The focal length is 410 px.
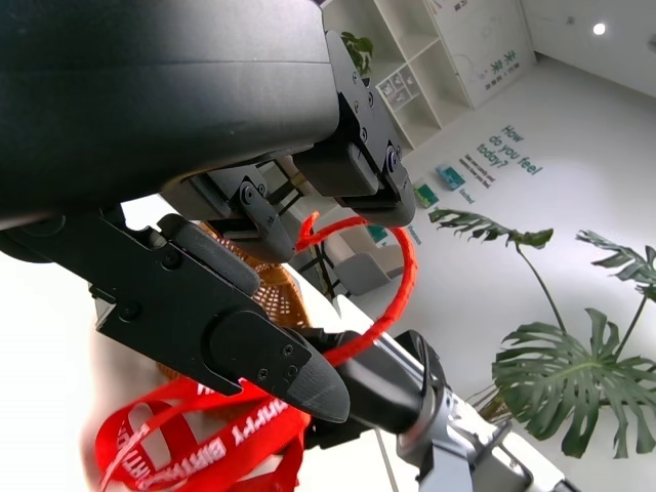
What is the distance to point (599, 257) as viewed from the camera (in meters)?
2.645

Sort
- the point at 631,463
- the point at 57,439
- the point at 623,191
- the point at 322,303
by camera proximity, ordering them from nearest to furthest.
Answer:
the point at 57,439
the point at 322,303
the point at 631,463
the point at 623,191

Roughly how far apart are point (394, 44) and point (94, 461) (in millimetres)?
4084

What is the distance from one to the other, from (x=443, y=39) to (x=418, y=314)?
242.4 cm

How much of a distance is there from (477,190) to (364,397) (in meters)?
3.470

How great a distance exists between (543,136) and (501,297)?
1481mm

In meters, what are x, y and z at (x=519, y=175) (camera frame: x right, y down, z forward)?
(1.521, -0.575, 3.315)

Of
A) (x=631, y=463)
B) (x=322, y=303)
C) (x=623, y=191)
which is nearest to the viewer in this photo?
(x=322, y=303)

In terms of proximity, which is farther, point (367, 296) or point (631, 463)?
point (367, 296)

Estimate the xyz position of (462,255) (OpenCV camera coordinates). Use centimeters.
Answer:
(103.0, 7.9, 323.7)

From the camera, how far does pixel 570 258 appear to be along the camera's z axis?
2.751 metres

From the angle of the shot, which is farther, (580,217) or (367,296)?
(367,296)

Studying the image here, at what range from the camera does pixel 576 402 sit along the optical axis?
1302mm

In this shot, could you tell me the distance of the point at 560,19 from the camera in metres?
3.237

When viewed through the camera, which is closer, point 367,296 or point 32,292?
point 32,292

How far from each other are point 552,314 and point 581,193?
0.960 meters

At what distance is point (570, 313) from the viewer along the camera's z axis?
8.459 feet

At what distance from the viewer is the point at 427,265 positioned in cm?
338.0

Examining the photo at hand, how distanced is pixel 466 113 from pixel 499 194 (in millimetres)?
1147

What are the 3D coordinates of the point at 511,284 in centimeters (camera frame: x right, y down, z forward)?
(127.4, 27.6, 289.1)

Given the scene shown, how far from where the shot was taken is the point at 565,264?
2.745 meters

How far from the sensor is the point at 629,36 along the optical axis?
2.743 m

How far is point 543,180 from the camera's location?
10.392 feet
